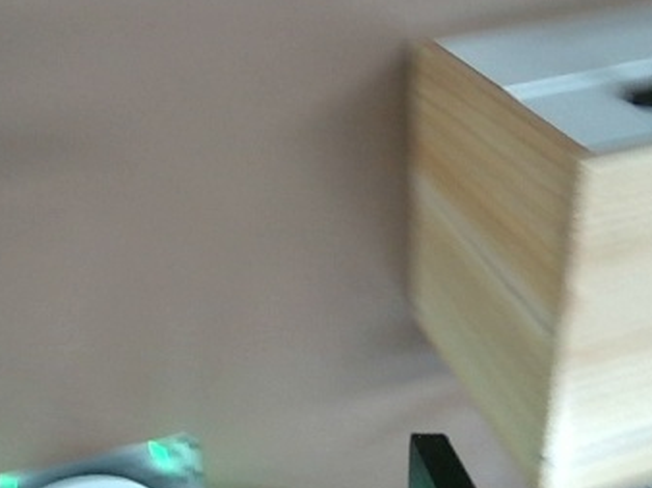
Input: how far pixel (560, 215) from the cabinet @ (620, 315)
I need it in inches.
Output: Looks like 3.0 inches.
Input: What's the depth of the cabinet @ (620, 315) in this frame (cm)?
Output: Close to 44.1 centimeters.
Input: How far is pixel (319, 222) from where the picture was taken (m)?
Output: Roughly 0.602 meters from the viewpoint.
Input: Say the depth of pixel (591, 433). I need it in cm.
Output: 49.0 centimeters or so.
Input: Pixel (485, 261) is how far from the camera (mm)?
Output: Depth: 505 millimeters.
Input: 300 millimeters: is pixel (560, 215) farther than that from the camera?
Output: yep
